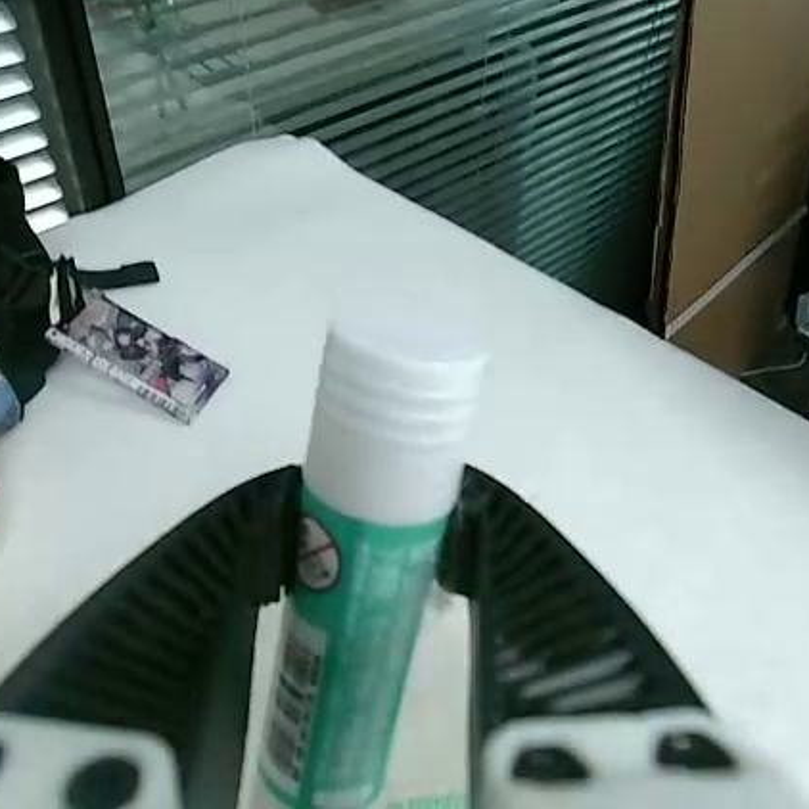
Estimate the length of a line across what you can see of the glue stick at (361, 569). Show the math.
Actual span ~ 2.1 cm
Edge pixels: (297, 557), (433, 584)
Apparent span = sqrt((433 - 297)**2 + (584 - 557)**2) = 139 px
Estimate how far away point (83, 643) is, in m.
0.093
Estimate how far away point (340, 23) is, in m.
0.824
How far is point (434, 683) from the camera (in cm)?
38.9
